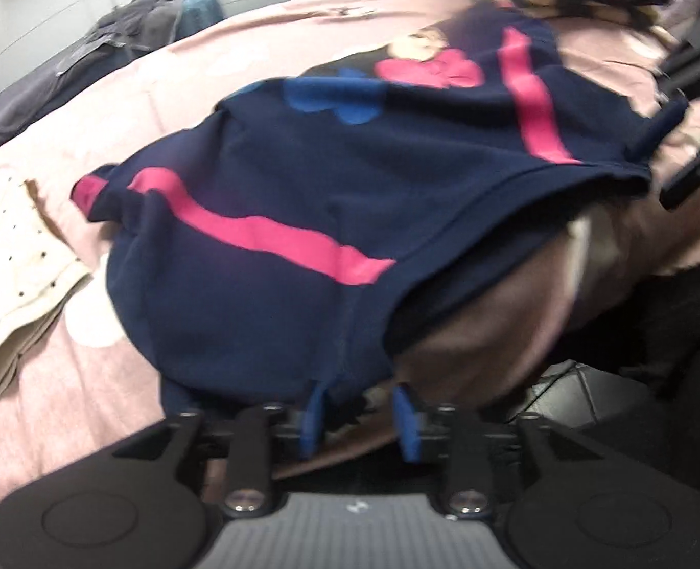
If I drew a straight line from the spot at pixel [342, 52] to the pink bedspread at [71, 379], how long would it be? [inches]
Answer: 15.9 inches
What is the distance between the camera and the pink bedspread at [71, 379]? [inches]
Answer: 7.0 inches
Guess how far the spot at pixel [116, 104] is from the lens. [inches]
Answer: 16.8 inches
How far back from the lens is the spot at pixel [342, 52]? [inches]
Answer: 14.5 inches
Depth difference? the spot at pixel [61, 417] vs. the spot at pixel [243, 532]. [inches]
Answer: 4.5 inches
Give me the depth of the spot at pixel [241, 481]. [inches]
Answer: 2.5 inches
